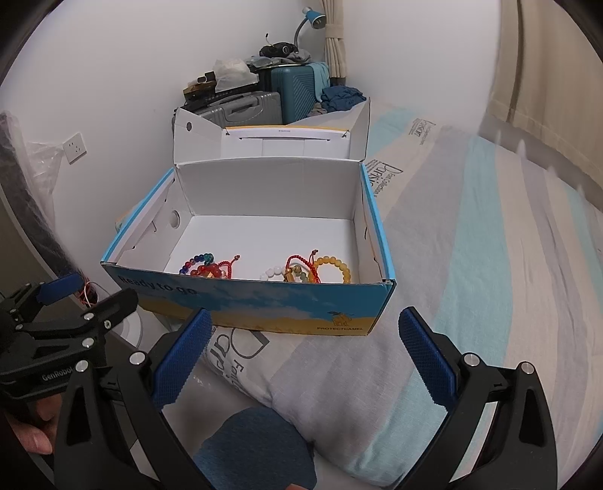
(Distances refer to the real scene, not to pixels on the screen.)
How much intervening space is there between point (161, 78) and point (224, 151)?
0.580 meters

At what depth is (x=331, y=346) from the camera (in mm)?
267

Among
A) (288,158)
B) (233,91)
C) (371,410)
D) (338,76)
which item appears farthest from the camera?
(338,76)

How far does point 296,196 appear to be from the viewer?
1.311ft

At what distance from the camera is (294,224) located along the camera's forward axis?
418 millimetres

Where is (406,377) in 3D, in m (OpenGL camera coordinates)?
(0.120, -0.160, -0.230)

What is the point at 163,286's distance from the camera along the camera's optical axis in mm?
220

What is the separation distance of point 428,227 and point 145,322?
1147 millimetres

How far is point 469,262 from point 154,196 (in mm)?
557

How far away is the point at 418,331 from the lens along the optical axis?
8.6 cm

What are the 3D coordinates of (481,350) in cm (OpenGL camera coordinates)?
(24.8, -15.0, -23.8)

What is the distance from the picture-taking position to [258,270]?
34.6 centimetres

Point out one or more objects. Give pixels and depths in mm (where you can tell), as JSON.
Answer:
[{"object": "grey suitcase", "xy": [244, 106], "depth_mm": 792}, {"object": "blue lamp", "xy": [313, 16]}, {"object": "teal suitcase", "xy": [294, 94], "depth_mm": 934}, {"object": "striped bed", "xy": [490, 245], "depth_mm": 383}, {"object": "socket", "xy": [73, 147]}]

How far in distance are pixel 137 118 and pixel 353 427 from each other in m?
1.117

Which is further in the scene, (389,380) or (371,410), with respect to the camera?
(389,380)

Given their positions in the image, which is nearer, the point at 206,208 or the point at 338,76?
the point at 206,208

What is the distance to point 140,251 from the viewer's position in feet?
0.934

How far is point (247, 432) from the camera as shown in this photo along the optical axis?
0.621ft
